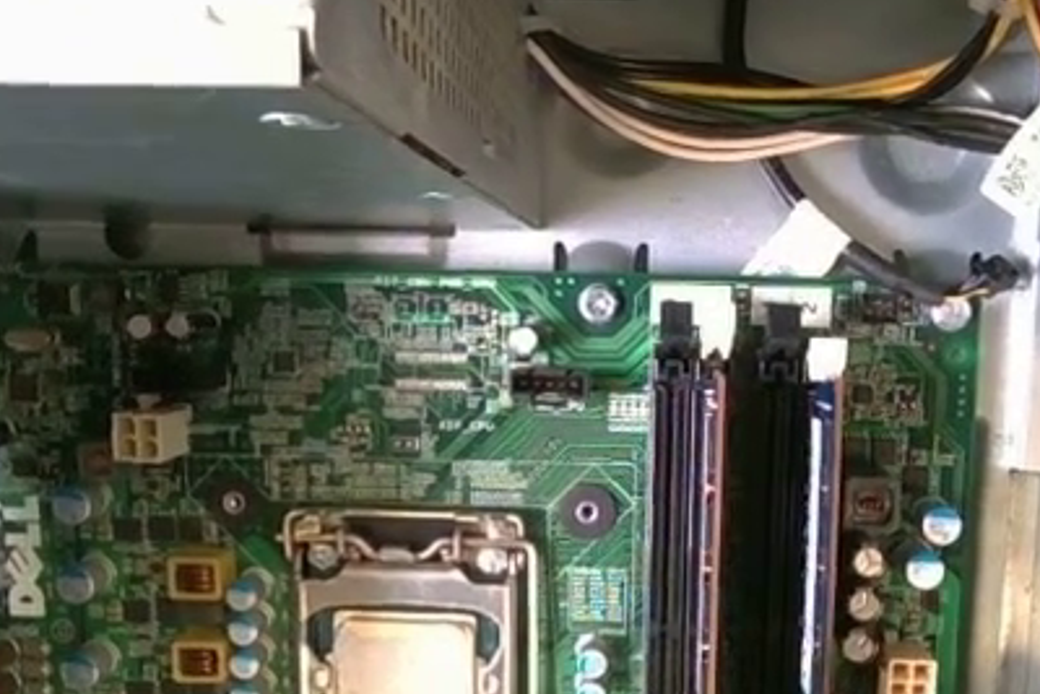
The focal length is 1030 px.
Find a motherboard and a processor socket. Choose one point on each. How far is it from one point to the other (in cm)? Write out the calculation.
Motherboard: pixel (219, 583), depth: about 21.1 cm
Processor socket: pixel (414, 601), depth: about 21.4 cm
Offset across the image: about 4.0 cm
Depth offset = 21.4 - 21.1 = 0.3 cm
Distance = sqrt(offset across the image^2 + depth offset^2) = sqrt(4.0^2 + 0.3^2) = 4.0 cm
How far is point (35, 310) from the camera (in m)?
0.211
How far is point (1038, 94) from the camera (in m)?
0.211
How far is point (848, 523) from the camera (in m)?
0.208
